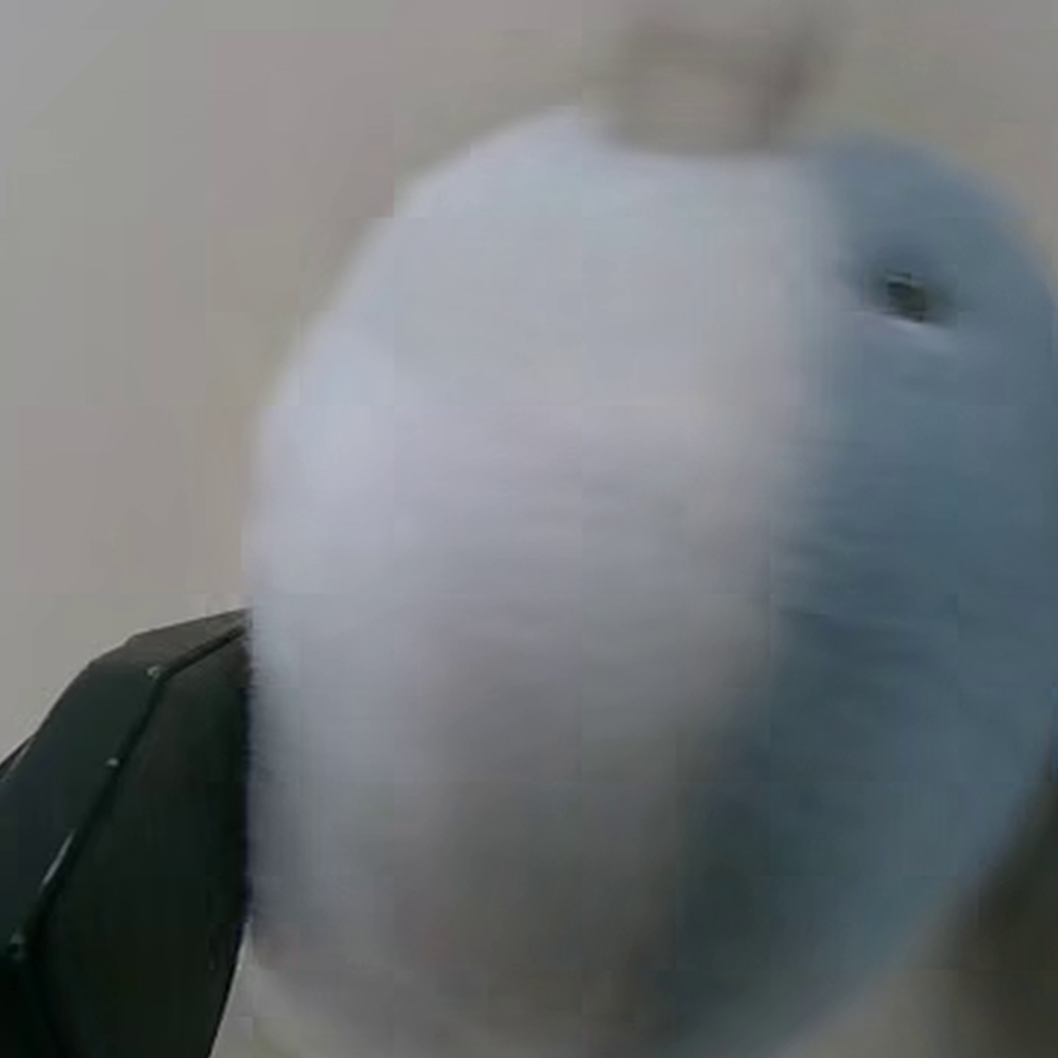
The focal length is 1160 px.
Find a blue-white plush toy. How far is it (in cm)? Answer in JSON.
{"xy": [683, 562], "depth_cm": 7.3}
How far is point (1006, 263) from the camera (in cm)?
9.2
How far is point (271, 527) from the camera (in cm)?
8.8
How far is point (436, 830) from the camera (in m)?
0.08
